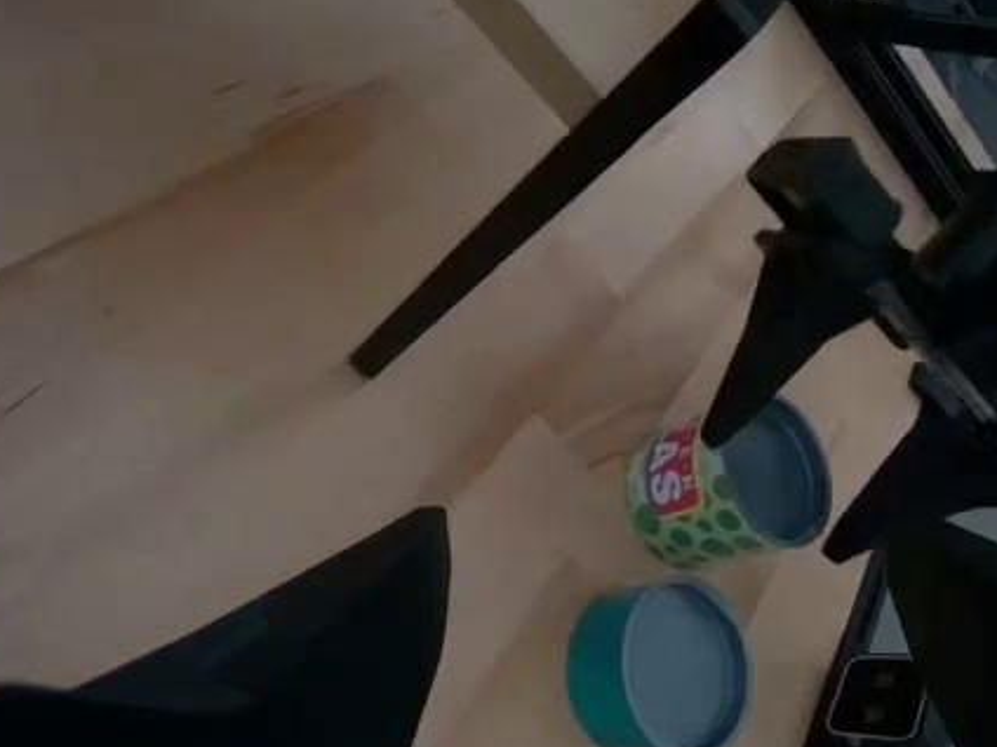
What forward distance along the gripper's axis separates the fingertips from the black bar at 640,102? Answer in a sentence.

The forward offset of the black bar at 640,102 from the gripper's fingertips along the tool axis is 2.4 inches.

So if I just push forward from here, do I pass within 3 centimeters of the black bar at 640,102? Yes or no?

No

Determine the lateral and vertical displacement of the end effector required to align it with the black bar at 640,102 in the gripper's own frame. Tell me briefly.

You'd move 0.2 inches left and 2.5 inches up.

